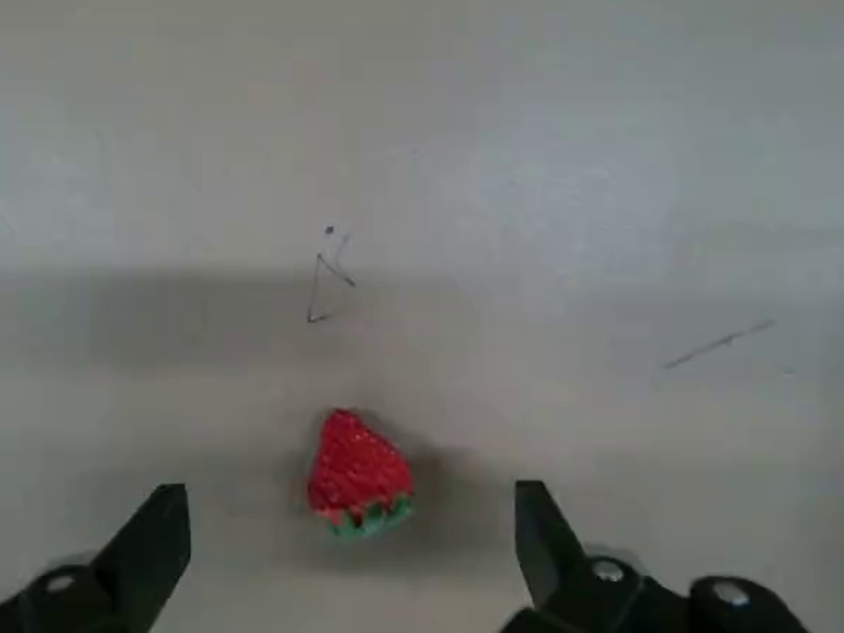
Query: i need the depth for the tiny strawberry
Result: approximately 16.2 centimeters
